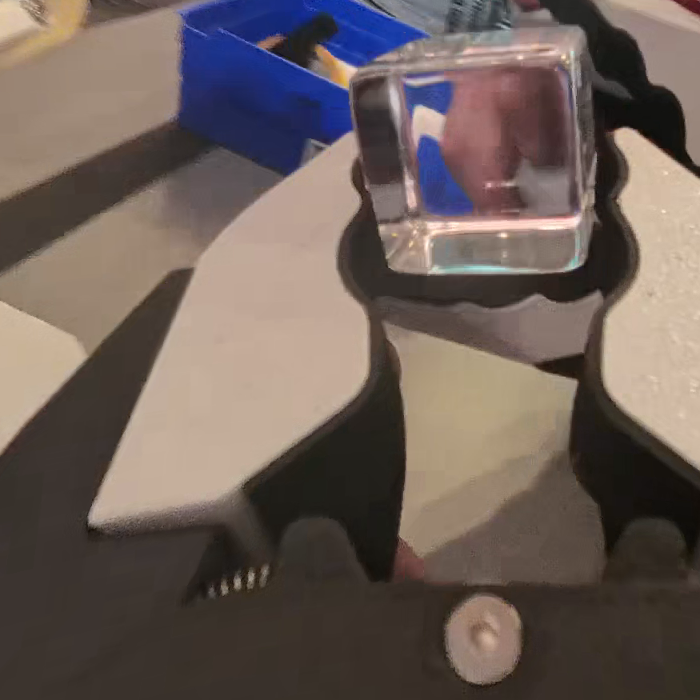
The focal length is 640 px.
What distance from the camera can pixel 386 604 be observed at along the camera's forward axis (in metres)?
0.058

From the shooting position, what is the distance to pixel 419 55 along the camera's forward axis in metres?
0.093

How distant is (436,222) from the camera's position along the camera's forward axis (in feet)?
0.344

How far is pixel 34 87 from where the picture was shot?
0.534 m

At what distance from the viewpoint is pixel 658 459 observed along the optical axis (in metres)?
0.065

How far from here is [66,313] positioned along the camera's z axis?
0.398 meters

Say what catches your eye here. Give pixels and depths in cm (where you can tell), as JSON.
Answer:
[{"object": "blue bin", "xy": [260, 80], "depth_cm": 48.4}, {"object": "clear cube", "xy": [472, 154]}]

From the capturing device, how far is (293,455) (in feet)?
0.240

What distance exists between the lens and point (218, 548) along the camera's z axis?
0.071 metres
